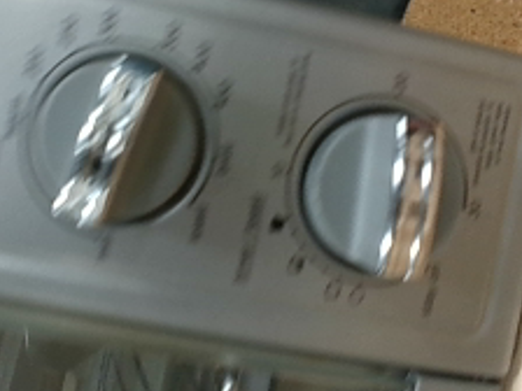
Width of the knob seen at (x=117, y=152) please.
3.8 cm.

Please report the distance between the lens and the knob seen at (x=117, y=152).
13.7 cm.

